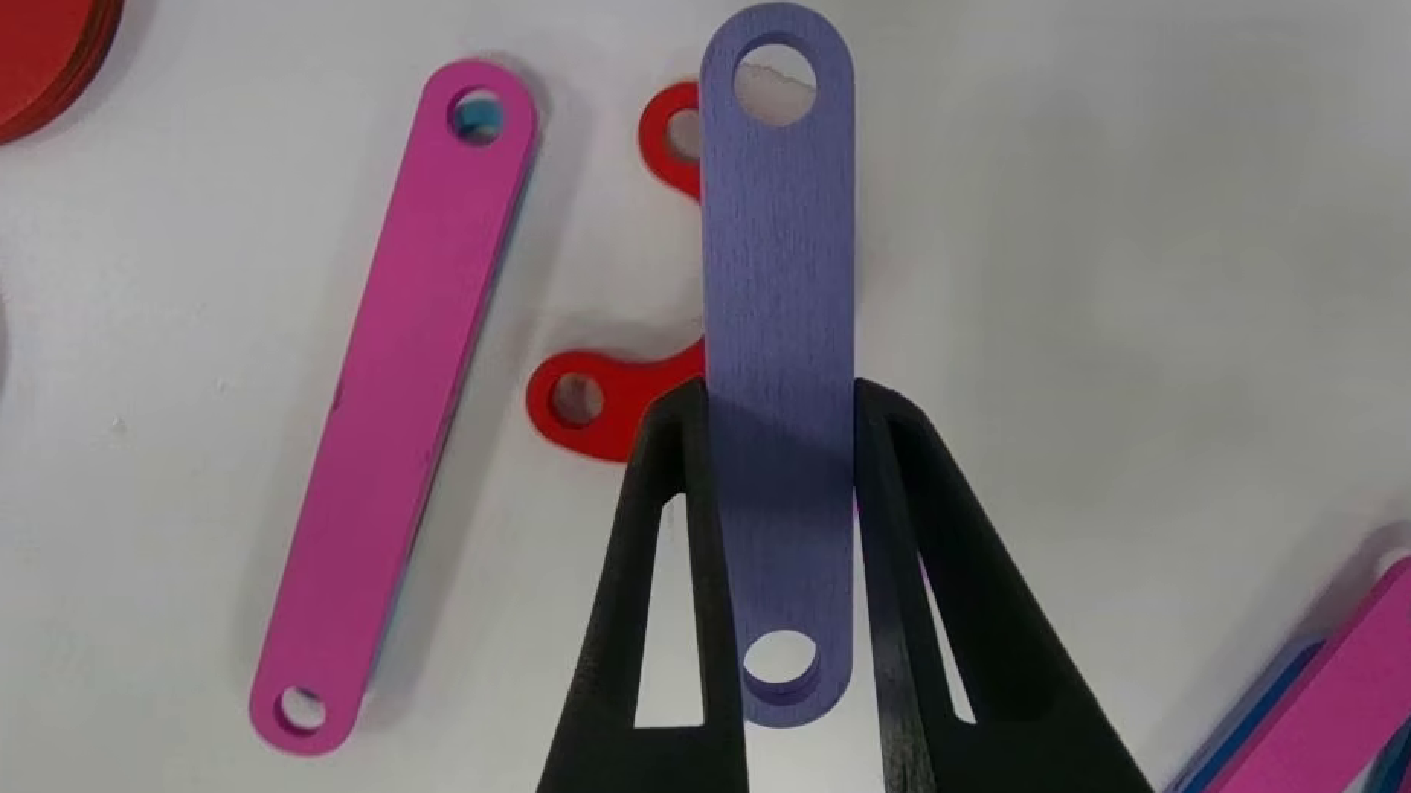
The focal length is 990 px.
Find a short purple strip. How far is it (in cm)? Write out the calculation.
Position in the image: (777, 247)
Edges: (705, 365), (853, 365)
Size in pixels = 853 − 705 = 148 px
True size ≈ 1.9 cm
Depth = focal length × true size ÷ size in pixels = 990 × 1.9 ÷ 148 = 12.7 cm
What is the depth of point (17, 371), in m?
0.18
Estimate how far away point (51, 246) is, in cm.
17.9
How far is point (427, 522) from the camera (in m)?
0.19
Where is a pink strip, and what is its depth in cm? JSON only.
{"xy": [395, 403], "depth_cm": 17.4}
